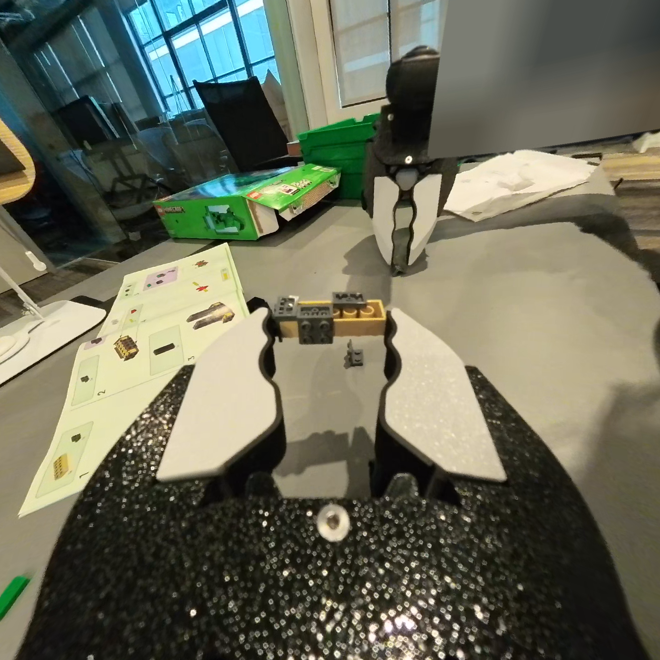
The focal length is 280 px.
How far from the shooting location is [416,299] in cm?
28.2

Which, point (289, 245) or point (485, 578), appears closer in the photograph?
point (485, 578)

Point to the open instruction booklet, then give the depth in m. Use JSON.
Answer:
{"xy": [143, 353], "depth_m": 0.276}

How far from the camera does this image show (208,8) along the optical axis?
3.79m

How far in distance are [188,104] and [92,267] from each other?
3469 mm

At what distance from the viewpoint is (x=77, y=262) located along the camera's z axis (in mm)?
2988

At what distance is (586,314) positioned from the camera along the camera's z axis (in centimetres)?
22.5

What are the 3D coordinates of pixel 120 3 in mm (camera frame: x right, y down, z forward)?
(-2863, -4468, 3791)

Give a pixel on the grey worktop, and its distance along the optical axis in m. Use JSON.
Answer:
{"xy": [518, 321], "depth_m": 0.234}

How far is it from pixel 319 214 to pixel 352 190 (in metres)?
0.09

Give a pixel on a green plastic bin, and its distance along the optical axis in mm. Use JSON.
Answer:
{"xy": [339, 139], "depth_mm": 526}

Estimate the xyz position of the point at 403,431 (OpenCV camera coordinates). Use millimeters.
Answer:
(19, 26, 71)

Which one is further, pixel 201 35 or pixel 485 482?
pixel 201 35

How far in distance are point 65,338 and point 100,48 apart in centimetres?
612.6

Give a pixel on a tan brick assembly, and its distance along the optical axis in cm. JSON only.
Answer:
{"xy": [357, 319], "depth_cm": 12.3}

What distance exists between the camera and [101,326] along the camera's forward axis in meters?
0.36

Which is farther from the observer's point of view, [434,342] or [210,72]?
[210,72]

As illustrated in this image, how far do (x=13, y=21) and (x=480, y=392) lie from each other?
6532 millimetres

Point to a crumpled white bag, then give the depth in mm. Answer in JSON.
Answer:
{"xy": [518, 180], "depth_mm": 426}

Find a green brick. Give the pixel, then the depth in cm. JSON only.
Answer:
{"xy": [12, 594], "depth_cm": 14.2}

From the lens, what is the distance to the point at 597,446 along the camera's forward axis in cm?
15.0

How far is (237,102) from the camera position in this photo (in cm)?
125.7

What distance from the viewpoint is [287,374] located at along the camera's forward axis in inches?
9.19
